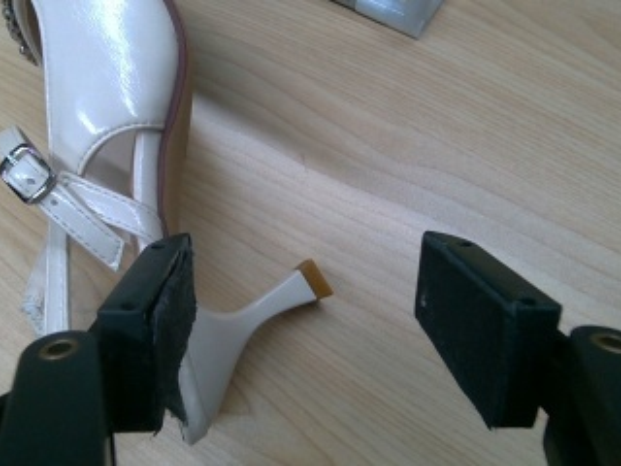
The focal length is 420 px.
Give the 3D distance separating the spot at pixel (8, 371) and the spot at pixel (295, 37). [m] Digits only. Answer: 0.202
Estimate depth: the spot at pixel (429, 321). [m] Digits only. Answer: 0.100
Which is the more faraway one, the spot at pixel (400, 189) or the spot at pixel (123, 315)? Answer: spot at pixel (400, 189)
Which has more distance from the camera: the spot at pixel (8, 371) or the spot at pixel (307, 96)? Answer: spot at pixel (307, 96)
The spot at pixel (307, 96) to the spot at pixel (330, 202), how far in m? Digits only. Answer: 0.056
